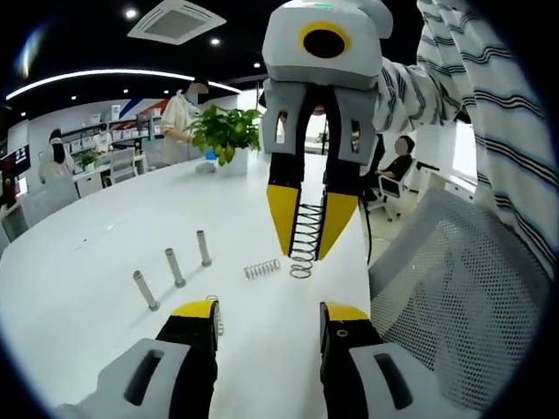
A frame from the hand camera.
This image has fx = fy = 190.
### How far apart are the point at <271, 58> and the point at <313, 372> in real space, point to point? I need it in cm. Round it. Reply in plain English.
Measured in 3D, the distance from the point at <271, 58> to the point at <313, 372> is 25 centimetres.

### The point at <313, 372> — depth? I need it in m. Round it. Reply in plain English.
The distance from the camera to the point at <313, 372> is 0.12 metres.

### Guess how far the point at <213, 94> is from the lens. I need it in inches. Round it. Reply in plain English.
In camera coordinates, the point at <213, 94> has a depth of 199 inches.

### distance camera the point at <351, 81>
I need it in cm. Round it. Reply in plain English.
The point at <351, 81> sits 10 centimetres from the camera.

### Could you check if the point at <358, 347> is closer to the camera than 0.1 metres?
Yes.

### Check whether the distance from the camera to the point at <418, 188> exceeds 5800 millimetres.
No.

